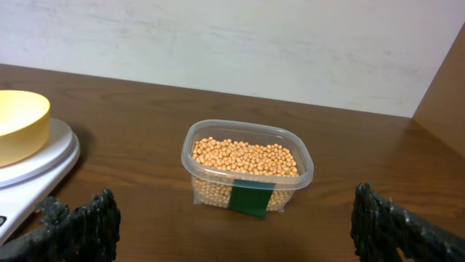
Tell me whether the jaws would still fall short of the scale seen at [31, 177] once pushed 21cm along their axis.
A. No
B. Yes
A.
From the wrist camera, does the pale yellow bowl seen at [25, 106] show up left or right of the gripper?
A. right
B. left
B.
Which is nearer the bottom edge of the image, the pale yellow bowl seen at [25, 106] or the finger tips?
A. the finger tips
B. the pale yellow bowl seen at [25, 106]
A.
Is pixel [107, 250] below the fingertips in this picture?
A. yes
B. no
A.
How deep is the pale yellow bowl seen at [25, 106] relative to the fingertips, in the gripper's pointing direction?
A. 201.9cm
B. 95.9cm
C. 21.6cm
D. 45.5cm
C.
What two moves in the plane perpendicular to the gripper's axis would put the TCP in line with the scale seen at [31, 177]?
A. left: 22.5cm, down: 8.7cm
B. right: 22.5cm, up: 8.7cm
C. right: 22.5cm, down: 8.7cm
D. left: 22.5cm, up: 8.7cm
A.
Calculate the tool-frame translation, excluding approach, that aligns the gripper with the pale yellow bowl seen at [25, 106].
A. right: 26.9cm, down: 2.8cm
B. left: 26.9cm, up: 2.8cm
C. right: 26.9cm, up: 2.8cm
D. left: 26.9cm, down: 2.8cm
D.
